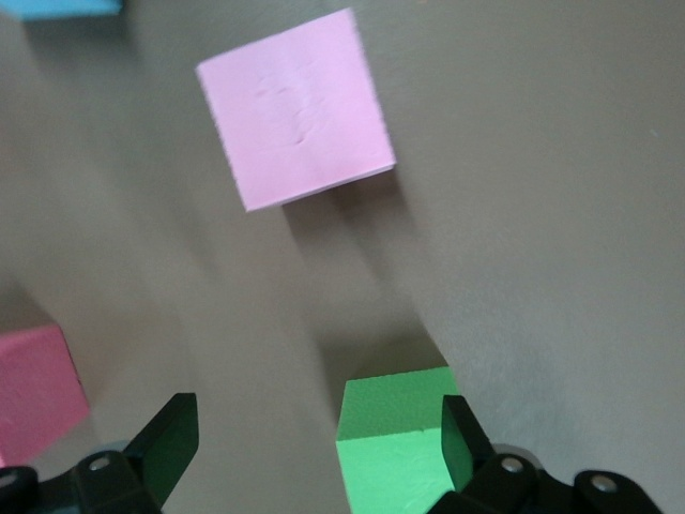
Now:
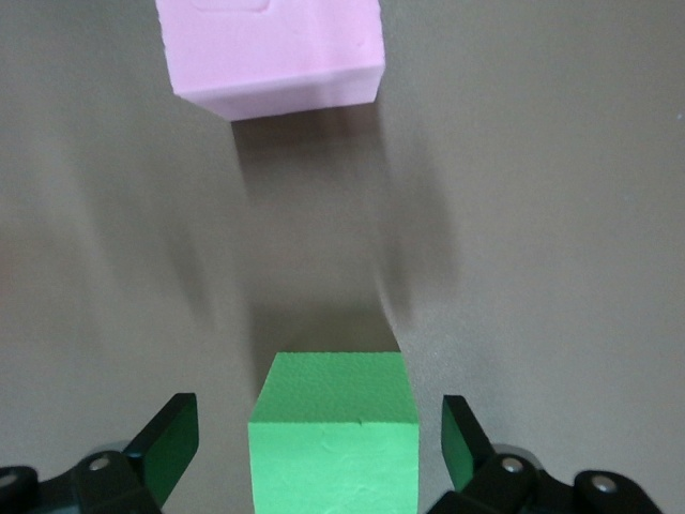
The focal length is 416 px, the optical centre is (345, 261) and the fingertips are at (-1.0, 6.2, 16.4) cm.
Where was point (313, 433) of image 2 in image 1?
[387, 443]
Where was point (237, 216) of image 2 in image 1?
[298, 277]
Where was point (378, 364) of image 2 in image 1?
[431, 380]
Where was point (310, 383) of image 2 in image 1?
[378, 403]
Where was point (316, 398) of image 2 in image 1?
[385, 415]
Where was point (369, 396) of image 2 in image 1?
[427, 408]
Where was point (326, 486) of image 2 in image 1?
[405, 484]
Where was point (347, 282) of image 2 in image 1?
[394, 315]
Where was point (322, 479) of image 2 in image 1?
[400, 478]
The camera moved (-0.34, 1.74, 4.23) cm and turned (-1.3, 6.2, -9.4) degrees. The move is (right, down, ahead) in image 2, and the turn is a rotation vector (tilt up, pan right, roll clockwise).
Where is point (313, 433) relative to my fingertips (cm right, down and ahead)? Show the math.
Same point in image 1: (387, 443)
Lens distortion: small
Corrected for the turn = (387, 443) rotated by (1.3, -6.2, 9.4) degrees = (313, 432)
Disparity in y = 432 - 433 = -1 px, too small to triangulate
Estimated depth ≈ 14.3 cm
Right of the camera = (x - centre x) · depth / focal length = (313 - 345) · 14.3 / 416 = -1.1 cm
Down from the camera = (y - centre y) · depth / focal length = (433 - 261) · 14.3 / 416 = 5.9 cm
Offset = (right, down, depth) - fingertips = (-1.1, 5.9, 14.3) - (-1.0, 6.2, 16.4) = (-0.1, -0.3, -2.1) cm
Between the fingers? yes
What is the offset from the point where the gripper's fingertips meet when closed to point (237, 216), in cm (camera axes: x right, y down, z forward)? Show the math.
Same point in image 1: (298, 277)
Lens distortion: small
Corrected for the turn = (298, 277) rotated by (1.3, -6.2, 9.4) degrees = (251, 256)
Disparity in y = 256 - 216 = 40 px
Pixels from centre = 256 - 261 = -5 px
Depth = (focal length · move down - pixels from centre · move ahead) / disparity = (416 · 1.74 - (-5) · 4.23) / 40 = (723.84 - (-21.15)) / 40 = 744.99 / 40 = 18.6 cm
Right of the camera = (x - centre x) · depth / focal length = (237 - 345) · 18.6 / 416 = -4.8 cm
Down from the camera = (y - centre y) · depth / focal length = (216 - 261) · 18.6 / 416 = -2.0 cm
Offset = (right, down, depth) - fingertips = (-4.8, -2.0, 18.6) - (-1.0, 6.2, 16.4) = (-3.8, -8.2, 2.2) cm
Between the fingers? no
